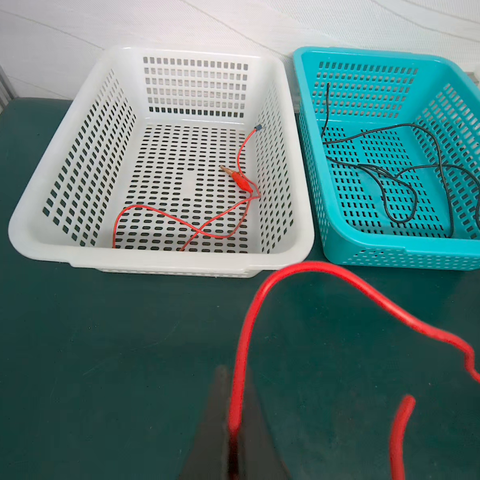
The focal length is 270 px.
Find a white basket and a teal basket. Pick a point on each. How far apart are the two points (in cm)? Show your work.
White basket: pixel (162, 115), depth ≈ 46.7 cm
Teal basket: pixel (389, 89), depth ≈ 46.2 cm
Difference across the image ≈ 39.3 cm
Depth difference = 46.7 - 46.2 = 0.5 cm
Straight-line distance = sqrt(difference across the image^2 + depth difference^2) = sqrt(39.3^2 + 0.5^2) = 39.3 cm
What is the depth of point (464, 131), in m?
0.388
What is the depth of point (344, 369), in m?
0.279
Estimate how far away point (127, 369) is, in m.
0.269
